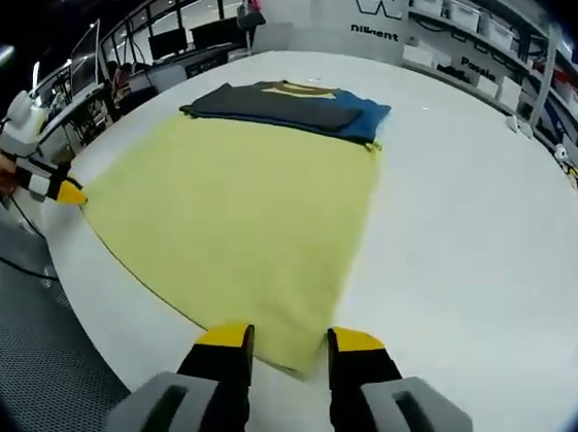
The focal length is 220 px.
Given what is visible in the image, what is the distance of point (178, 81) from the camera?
1.65 meters

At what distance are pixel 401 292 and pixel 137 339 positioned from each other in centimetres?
18.6

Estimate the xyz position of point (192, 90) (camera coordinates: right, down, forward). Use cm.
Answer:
(-25.5, -34.3, 47.0)

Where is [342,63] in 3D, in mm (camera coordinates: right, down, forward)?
(192, -552, 623)

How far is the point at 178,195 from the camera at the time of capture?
0.19m

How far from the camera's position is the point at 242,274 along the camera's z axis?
0.459 feet

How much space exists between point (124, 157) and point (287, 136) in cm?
26.1

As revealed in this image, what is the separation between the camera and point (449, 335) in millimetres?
101

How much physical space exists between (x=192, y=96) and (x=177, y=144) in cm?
26.0

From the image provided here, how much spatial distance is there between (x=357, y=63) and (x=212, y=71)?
1.733 ft

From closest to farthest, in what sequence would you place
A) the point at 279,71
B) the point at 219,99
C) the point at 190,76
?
the point at 219,99 < the point at 279,71 < the point at 190,76

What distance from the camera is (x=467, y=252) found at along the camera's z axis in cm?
14.0

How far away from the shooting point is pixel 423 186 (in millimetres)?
191

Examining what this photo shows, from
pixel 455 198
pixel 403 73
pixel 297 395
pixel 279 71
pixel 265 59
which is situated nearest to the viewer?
pixel 297 395

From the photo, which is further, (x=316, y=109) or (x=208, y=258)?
(x=316, y=109)

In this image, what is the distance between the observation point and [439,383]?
0.08m

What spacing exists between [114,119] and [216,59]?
175.2 centimetres

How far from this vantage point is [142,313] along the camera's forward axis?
0.392 ft

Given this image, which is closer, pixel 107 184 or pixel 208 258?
pixel 208 258

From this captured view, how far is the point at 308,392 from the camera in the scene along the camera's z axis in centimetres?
9.0

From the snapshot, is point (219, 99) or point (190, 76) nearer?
point (219, 99)

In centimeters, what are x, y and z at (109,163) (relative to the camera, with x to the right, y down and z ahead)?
(-30.0, -9.5, 26.6)

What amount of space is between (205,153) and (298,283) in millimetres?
187
